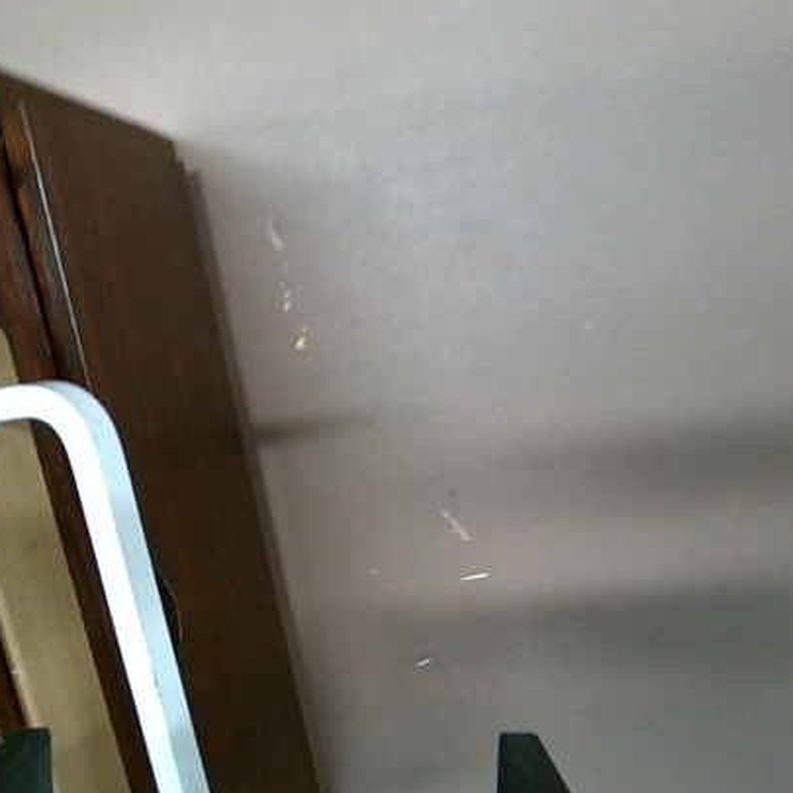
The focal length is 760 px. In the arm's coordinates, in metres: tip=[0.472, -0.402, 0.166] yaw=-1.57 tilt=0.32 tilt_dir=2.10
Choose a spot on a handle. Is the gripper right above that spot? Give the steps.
Handle: pixel (114, 572)
Where the gripper would land: (411, 512)
Gap right in the picture ≈ -0.040 m
Gap up in the picture ≈ 0.034 m, ignoring height (the point only appears below the landing spot because of the viewpoint)
Picture right, in the arm's axes = (cos(yaw), sin(yaw)) = (cos(-1.57), sin(-1.57)) = (0.001, -1.000)
Picture up, in the arm's axes = (-sin(yaw), cos(yaw)) = (1.000, 0.001)
Move = gap right · picture right + gap up · picture up = -0.040 · (0.001, -1.000) + 0.034 · (1.000, 0.001) = (0.034, 0.040) m
Target = tip + move = (0.472, -0.402) + (0.034, 0.040) = (0.506, -0.362) m
Distance to move = √(0.034² + 0.040²) = 0.052 m
Lined up (within 0.02 m)? 0.052 ≥ 0.02, so no
